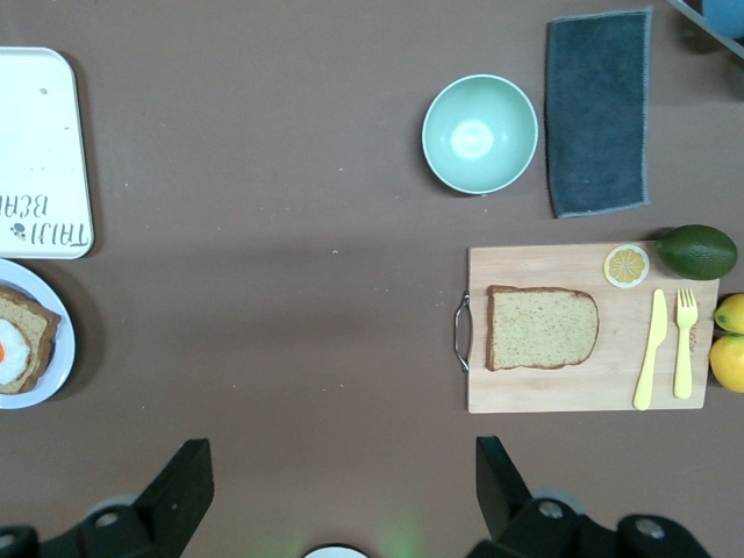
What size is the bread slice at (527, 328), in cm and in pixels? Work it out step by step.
True size ≈ 15.0 cm
Endpoints: (488, 328), (598, 328)
Size in the image = 598 - 488 = 110 px
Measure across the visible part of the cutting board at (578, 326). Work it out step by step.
True size ≈ 32.5 cm
Endpoints: (472, 328), (713, 325)
Size in the image = √((713 - 472)² + (328 - 325)²) = 241 px
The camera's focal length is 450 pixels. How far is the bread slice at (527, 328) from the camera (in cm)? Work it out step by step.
Distance = focal length × true size / size in the image = 450 × 15.0 / 110 = 61.4 cm
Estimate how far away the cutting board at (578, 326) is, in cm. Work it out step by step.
Distance = focal length × true size / size in the image = 450 × 32.5 / 241 = 60.7 cm
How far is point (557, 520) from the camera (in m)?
0.099
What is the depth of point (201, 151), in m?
0.584
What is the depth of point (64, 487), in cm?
69.7
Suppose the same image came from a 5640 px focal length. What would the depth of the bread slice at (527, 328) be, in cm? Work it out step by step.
Distance = focal length × true size / size in the image = 5640 × 15.0 / 110 = 769.1 cm
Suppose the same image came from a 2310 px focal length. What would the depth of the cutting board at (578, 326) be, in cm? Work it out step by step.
Distance = focal length × true size / size in the image = 2310 × 32.5 / 241 = 311.5 cm
